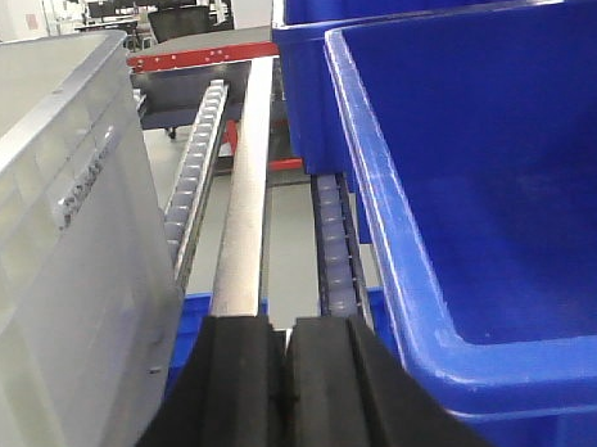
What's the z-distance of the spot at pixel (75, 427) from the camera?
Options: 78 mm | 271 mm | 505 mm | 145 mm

271 mm

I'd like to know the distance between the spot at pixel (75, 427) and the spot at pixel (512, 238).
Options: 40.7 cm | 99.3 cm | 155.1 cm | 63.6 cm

40.7 cm

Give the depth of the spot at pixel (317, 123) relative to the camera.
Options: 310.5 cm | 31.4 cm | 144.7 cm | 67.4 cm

67.4 cm

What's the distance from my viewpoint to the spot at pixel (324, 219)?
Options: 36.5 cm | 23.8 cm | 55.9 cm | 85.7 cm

55.9 cm

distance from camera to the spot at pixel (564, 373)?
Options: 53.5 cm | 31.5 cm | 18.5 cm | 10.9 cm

18.5 cm

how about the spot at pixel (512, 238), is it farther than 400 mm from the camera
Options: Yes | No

Yes

